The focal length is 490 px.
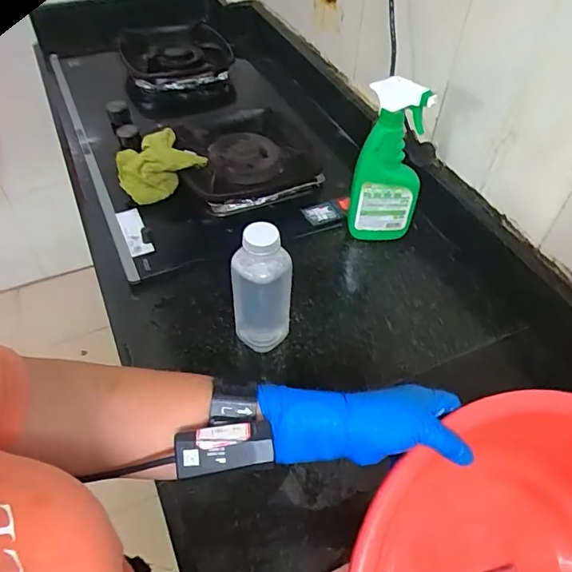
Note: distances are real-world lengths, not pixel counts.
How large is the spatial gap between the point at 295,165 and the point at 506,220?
1.108ft

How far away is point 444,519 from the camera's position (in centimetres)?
52.1

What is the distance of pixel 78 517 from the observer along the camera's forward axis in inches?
10.10

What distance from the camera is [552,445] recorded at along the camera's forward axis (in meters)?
0.488

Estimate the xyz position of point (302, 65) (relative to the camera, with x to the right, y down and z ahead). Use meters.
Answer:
(0.034, -0.463, 1.022)

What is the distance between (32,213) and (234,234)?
0.964 meters

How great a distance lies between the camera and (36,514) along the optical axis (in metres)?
0.235

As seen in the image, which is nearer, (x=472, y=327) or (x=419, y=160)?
(x=472, y=327)

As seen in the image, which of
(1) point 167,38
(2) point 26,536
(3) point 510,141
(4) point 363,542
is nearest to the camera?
(2) point 26,536

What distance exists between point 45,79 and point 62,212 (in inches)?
15.89

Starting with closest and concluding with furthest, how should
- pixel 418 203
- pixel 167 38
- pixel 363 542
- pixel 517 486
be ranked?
pixel 363 542
pixel 517 486
pixel 418 203
pixel 167 38

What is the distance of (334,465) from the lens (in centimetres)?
52.1

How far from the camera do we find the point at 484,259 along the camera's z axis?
0.695 m

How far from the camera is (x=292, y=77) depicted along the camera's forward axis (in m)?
1.022

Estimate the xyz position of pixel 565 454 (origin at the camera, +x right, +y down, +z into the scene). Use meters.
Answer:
(0.279, 0.168, 0.487)

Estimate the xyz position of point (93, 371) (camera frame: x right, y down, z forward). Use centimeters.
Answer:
(-14.7, 6.5, 37.4)

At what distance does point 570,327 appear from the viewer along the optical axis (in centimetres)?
61.8

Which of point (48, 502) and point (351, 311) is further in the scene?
point (351, 311)

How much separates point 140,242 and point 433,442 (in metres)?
0.530

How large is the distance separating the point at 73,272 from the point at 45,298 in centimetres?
15.0

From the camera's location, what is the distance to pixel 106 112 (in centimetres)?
100.8

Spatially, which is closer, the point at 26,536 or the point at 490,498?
the point at 26,536

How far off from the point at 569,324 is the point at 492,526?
0.270 metres
